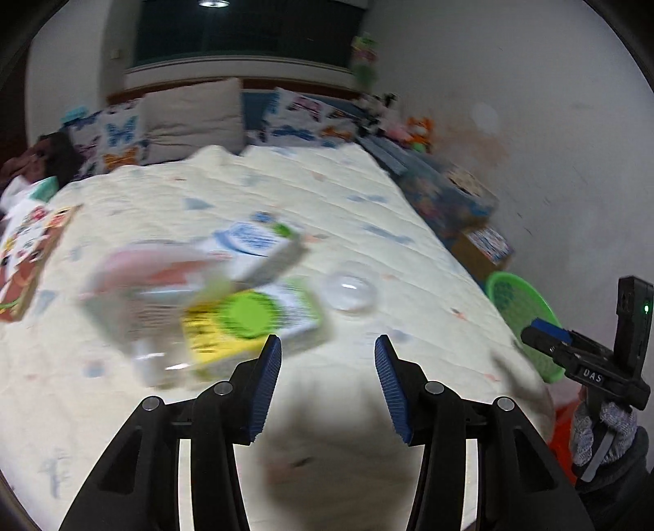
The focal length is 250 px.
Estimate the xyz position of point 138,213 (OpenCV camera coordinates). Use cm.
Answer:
(-28.6, -10.0, 29.7)

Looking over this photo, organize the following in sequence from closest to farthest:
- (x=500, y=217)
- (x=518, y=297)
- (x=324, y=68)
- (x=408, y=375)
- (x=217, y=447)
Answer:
1. (x=217, y=447)
2. (x=408, y=375)
3. (x=518, y=297)
4. (x=500, y=217)
5. (x=324, y=68)

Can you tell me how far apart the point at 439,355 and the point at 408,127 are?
1509mm

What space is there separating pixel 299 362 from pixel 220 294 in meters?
0.09

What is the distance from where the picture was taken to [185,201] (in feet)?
1.10

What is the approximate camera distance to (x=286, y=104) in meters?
1.23

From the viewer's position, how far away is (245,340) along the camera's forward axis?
0.17 m

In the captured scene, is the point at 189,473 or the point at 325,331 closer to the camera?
the point at 189,473

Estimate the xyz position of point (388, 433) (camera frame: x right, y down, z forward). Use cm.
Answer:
(5.2, 13.0, 17.8)

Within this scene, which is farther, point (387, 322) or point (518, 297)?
point (518, 297)

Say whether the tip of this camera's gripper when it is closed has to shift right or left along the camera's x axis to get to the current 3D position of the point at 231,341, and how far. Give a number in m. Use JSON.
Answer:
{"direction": "left", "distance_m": 0.066}

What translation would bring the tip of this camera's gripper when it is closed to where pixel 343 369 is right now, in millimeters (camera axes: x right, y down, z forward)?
(15, 46, 84)

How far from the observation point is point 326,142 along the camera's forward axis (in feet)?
4.42

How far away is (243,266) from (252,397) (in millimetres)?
158

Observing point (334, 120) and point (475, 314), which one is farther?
point (334, 120)

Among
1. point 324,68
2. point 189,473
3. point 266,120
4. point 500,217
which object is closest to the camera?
point 189,473

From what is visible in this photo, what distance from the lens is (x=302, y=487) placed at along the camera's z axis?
0.447 ft

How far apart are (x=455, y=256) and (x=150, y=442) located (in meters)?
1.07

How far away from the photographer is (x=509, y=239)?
92.6 cm

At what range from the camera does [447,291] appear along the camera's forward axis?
0.32 metres

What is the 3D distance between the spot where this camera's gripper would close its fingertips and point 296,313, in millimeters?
66

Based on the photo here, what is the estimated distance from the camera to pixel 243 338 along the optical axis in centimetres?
16.8

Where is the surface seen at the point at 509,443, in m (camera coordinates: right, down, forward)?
(0.051, 0.046, 0.044)

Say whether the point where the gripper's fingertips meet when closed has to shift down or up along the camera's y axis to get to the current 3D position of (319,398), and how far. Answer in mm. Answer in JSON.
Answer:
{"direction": "down", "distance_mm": 65}

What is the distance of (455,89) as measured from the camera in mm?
962

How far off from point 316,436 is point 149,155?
5.190 feet

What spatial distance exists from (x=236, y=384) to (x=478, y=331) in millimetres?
306
